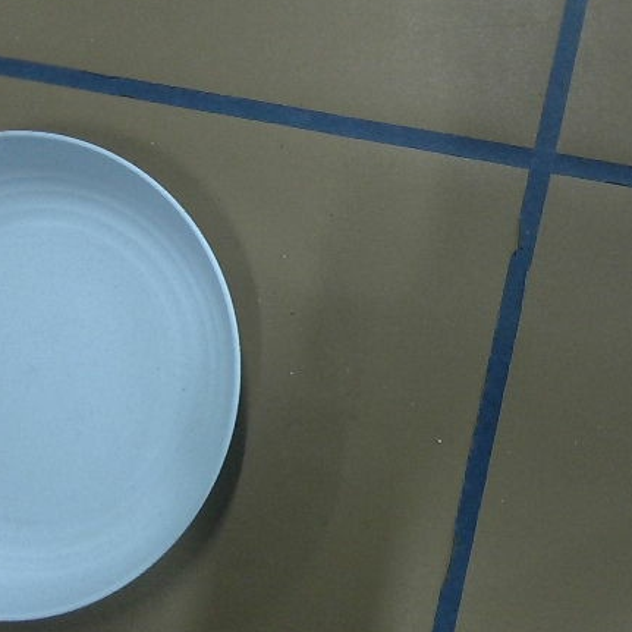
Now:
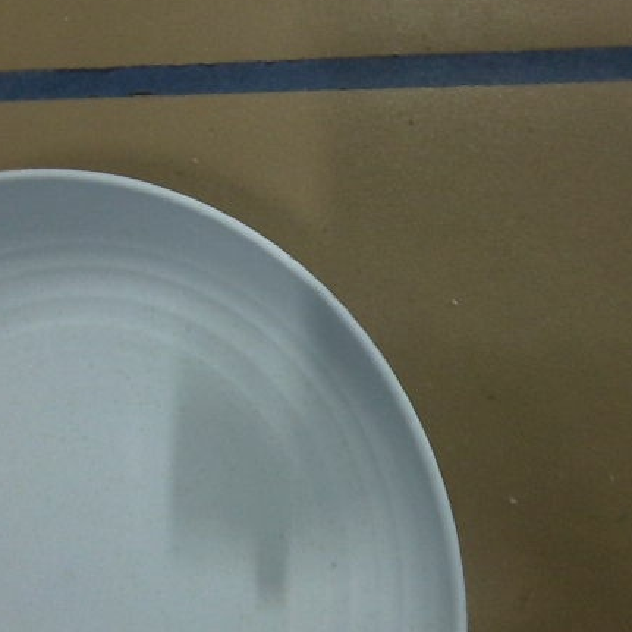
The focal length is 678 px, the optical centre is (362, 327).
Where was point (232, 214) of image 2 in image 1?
[167, 179]
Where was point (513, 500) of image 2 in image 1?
[292, 373]
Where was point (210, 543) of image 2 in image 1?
[117, 365]
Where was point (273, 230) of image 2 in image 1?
[189, 194]
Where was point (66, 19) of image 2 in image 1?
[91, 40]
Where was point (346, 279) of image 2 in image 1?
[225, 230]
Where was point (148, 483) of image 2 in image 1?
[88, 325]
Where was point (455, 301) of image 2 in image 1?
[284, 255]
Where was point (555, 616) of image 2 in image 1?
[301, 440]
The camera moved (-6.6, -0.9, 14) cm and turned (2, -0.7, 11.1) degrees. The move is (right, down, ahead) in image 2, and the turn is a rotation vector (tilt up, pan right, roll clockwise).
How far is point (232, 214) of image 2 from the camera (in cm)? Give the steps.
Same point in image 1: (167, 179)
Lens distortion: small
Without the rotation = (167, 179) rotated by (-2, 0.7, -11.1) degrees = (155, 243)
Disparity in x = 155 - 232 = -77 px
Pixels from centre = 155 - 362 = -207 px
Depth = (focal length * move right - pixels from centre * move ahead) / disparity = (678 * (-6.6) - (-207) * 14) / (-77) = (-4474.8 - (-2898)) / (-77) = -1576.8 / (-77) = 20.5 cm
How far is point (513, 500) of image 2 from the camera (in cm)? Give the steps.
Same point in image 1: (292, 373)
Lens distortion: small
Without the rotation = (292, 373) rotated by (-2, 0.7, -11.1) degrees = (313, 408)
Disparity in x = 313 - 513 = -200 px
Pixels from centre = 313 - 362 = -49 px
Depth = (focal length * move right - pixels from centre * move ahead) / disparity = (678 * (-6.6) - (-49) * 14) / (-200) = (-4474.8 - (-686)) / (-200) = -3788.8 / (-200) = 18.9 cm
